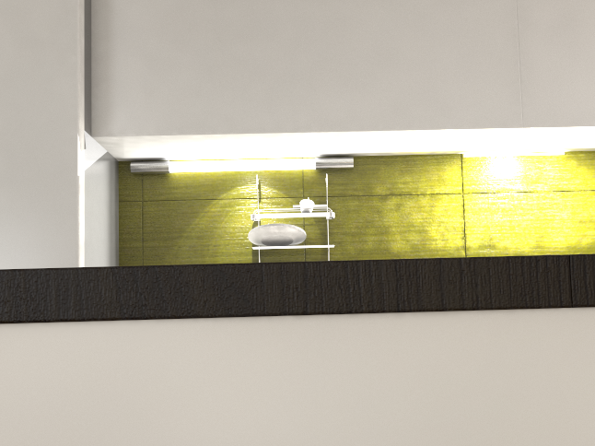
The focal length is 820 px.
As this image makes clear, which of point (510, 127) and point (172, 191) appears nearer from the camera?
point (510, 127)

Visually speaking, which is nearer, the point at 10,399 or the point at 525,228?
the point at 10,399

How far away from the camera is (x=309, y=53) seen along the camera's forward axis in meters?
2.38

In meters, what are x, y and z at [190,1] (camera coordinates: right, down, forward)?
(-0.31, -0.64, 2.41)

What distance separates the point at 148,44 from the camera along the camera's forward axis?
7.84ft

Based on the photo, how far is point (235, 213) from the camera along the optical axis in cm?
266

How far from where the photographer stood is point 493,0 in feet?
7.86

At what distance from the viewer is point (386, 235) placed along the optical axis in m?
2.65

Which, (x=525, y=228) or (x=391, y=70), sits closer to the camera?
(x=391, y=70)

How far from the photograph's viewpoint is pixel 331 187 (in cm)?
267

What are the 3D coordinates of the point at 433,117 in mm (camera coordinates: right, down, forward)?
(392, -304, 2352)

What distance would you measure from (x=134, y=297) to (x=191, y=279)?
0.06 metres

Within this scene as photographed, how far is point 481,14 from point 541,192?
633 mm

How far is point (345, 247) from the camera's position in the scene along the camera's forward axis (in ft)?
8.67

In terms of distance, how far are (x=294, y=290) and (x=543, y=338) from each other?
25 cm

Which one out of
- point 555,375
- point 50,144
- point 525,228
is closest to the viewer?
point 555,375

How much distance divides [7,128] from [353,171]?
106 centimetres

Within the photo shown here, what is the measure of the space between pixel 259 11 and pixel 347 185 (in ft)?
2.04

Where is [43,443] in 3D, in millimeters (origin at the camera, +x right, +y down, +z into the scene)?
(-246, 214, 796)

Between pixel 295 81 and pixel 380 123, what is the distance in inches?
10.8

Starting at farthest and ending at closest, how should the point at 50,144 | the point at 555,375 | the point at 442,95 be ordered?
the point at 442,95 → the point at 50,144 → the point at 555,375

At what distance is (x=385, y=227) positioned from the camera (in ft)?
8.69

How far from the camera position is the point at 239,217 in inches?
105
